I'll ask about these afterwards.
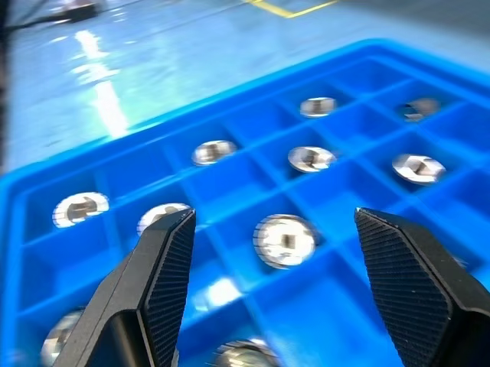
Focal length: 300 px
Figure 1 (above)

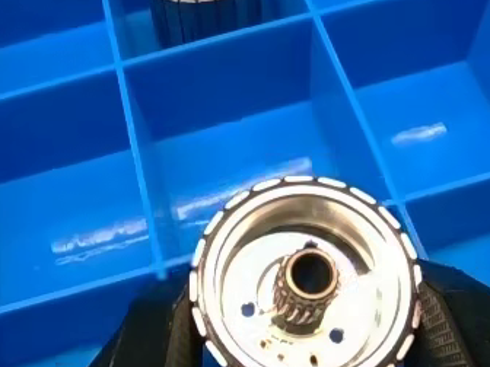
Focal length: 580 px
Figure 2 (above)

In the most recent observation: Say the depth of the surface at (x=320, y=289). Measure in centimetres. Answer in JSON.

{"value_cm": 9.0}

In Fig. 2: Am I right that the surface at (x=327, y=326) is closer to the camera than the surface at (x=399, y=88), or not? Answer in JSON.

{"value": true}

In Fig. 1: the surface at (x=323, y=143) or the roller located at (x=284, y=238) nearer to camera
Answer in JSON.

{"value": "roller located at (x=284, y=238)"}

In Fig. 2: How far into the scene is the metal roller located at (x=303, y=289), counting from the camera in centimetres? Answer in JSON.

{"value_cm": 9.1}

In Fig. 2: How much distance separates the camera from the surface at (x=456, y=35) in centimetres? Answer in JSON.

{"value_cm": 16.2}

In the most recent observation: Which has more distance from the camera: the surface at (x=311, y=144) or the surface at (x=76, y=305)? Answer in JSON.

{"value": "surface at (x=311, y=144)"}

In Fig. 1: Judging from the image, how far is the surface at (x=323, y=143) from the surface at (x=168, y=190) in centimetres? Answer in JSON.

{"value_cm": 11.5}

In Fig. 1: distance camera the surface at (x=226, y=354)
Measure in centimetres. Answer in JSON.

{"value_cm": 13.8}

